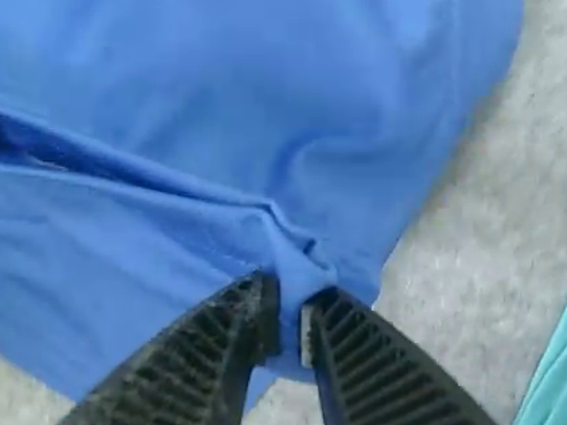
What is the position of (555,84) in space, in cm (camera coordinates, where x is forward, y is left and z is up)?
(20.6, -9.4, 4.4)

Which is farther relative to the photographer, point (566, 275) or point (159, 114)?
point (566, 275)

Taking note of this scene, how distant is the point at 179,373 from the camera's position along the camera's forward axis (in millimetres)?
100

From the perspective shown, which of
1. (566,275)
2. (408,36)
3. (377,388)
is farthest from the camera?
(566,275)

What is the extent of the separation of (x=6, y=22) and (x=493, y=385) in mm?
214

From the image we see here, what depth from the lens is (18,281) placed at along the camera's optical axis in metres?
0.216

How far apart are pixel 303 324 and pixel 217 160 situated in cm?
9.0

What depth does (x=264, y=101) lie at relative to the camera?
197 mm

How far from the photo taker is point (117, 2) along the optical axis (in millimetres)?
195

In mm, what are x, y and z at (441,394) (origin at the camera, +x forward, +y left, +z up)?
(93, -24, -28)

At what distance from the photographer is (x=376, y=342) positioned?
4.22 inches

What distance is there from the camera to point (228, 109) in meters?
0.199

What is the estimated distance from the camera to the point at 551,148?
0.693 feet

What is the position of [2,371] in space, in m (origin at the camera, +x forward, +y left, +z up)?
(0.235, 0.104, -0.059)

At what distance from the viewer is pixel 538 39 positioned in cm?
20.3

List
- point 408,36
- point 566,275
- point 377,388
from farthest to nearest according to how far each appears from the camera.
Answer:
1. point 566,275
2. point 408,36
3. point 377,388

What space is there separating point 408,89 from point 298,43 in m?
0.037

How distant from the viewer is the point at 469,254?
8.70 inches

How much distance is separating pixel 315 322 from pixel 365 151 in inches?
3.39

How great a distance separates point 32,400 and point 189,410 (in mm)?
170

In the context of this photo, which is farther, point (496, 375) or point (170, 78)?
point (496, 375)

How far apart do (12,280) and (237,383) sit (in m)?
0.138
